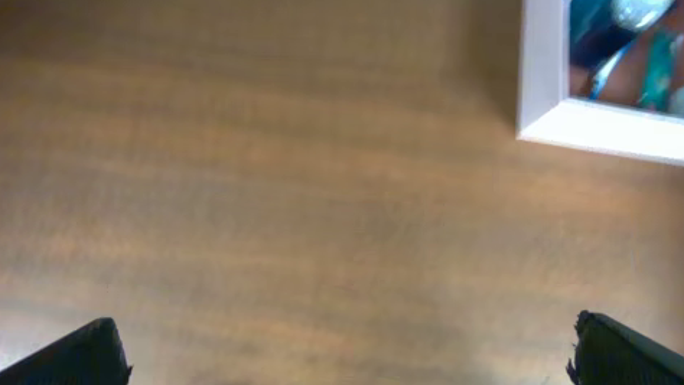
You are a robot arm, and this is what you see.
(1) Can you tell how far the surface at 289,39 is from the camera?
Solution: The surface at 289,39 is at a depth of 47.9 centimeters.
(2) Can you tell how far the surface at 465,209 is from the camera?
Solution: The surface at 465,209 is at a depth of 45.0 centimeters.
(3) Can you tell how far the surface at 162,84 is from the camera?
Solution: The surface at 162,84 is at a depth of 46.4 centimeters.
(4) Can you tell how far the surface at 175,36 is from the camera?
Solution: The surface at 175,36 is at a depth of 47.5 centimeters.
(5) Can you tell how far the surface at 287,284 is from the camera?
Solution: The surface at 287,284 is at a depth of 43.0 centimeters.
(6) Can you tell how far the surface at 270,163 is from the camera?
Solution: The surface at 270,163 is at a depth of 45.2 centimeters.
